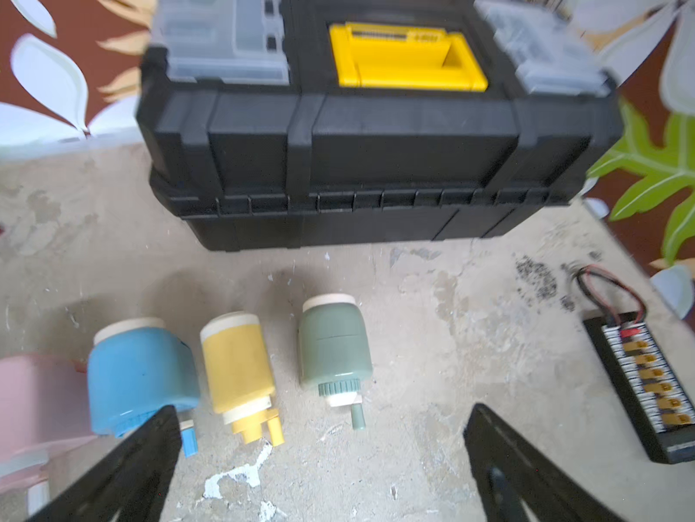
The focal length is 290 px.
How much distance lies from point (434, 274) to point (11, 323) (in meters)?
0.446

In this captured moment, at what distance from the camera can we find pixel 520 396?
328 millimetres

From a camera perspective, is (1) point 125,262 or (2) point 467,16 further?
(1) point 125,262

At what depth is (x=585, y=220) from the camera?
0.460 m

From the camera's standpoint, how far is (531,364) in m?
0.346

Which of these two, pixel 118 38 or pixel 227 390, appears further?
pixel 118 38

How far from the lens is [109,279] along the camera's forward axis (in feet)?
0.959

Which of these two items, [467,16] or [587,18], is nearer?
[467,16]

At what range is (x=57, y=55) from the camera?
301mm

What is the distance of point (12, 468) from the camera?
0.169 metres

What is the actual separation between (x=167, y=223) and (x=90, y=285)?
3.79 inches

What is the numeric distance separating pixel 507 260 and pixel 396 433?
252 millimetres

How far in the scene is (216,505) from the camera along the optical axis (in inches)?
9.37

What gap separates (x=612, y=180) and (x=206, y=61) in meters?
0.610

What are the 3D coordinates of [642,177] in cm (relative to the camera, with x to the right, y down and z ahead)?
(43.9, -11.8, 46.8)

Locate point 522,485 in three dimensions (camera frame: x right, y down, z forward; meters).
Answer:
(0.040, 0.048, 0.071)

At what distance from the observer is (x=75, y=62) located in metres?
0.313

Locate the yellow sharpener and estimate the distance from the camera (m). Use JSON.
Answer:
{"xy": [236, 362], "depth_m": 0.209}

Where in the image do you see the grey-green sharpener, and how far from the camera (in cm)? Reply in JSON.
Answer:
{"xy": [335, 350], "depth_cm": 22.6}

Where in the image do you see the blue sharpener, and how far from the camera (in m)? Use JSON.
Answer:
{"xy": [141, 375], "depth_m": 0.193}
